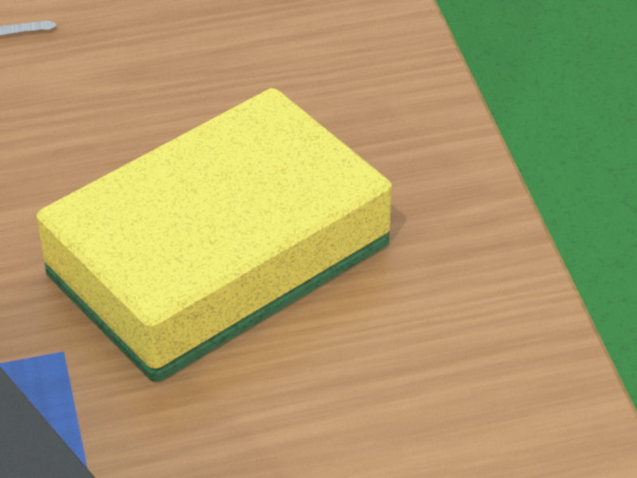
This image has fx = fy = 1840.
What's the overall length of the sponge at (214, 232)? (Unit: cm)
It comes to about 11.0 centimetres.
Say the depth of the sponge at (214, 232). (Unit: cm)
It's 62.2 centimetres away.
The sponge at (214, 232) width? (Unit: cm)
About 7.3 centimetres, judging by the image.
